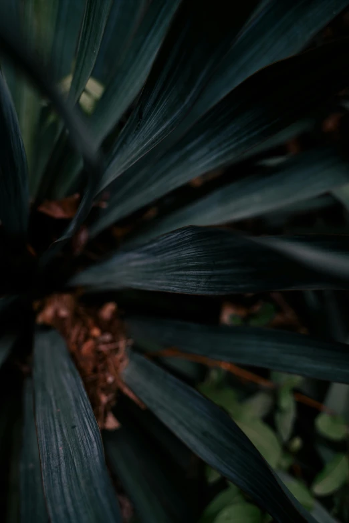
**What's the depth to the green leaf near (261, 438)? Give it in centimeters. Leave out the unit.**
55.1

